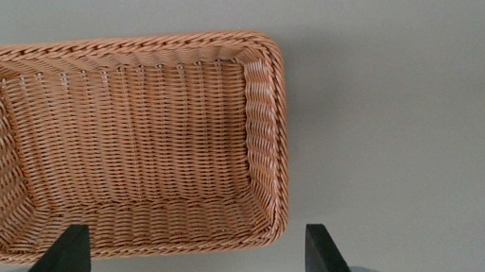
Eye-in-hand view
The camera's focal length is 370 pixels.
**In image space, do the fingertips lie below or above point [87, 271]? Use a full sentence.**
In the image, the fingertips are above point [87, 271].

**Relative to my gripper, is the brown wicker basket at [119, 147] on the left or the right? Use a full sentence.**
Aligning the TCP with the brown wicker basket at [119, 147] requires a shift to the left.

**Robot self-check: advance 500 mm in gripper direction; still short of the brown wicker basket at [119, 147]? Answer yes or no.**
No

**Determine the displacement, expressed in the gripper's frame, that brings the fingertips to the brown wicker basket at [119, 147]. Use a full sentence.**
The TCP reaches the brown wicker basket at [119, 147] after a tool-frame translation of 109 mm to the left, 24 mm down and 263 mm forward.

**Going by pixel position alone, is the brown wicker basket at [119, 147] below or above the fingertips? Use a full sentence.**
In the shot, the brown wicker basket at [119, 147] is above the fingertips.

